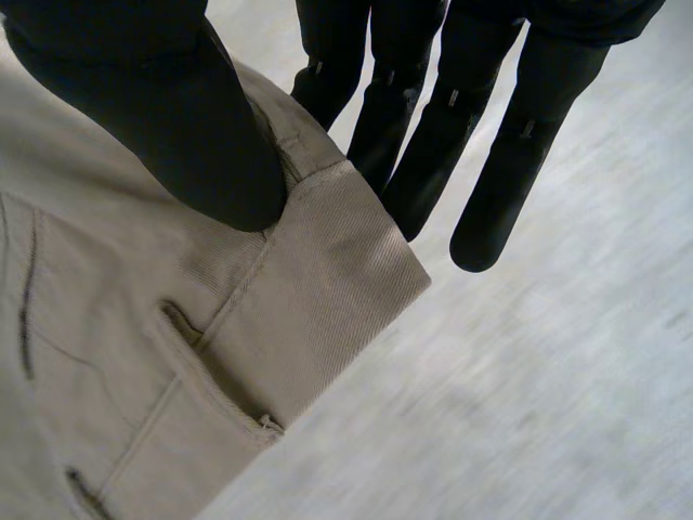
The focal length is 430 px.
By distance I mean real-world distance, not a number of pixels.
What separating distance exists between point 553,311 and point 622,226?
123mm

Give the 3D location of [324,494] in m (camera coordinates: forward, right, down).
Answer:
(0.443, -0.019, 0.249)

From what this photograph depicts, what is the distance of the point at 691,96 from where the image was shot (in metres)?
0.482

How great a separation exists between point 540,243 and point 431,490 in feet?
0.957

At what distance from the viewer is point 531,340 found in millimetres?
462

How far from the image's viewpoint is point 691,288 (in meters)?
0.472

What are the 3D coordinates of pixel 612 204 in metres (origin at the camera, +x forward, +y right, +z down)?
(0.473, 0.301, -0.058)

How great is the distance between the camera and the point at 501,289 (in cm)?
46.4

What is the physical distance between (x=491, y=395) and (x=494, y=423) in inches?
1.16

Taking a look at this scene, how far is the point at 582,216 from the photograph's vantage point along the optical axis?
1.546 ft

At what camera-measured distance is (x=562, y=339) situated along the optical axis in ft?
1.522

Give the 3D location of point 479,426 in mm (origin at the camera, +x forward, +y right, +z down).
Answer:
(456, 147, 182)

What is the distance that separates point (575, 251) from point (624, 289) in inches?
2.71

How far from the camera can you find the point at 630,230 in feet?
1.549

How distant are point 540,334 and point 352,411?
221 millimetres

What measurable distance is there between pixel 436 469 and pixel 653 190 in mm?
392

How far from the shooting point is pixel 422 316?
1.506ft

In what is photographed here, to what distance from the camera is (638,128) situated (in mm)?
477
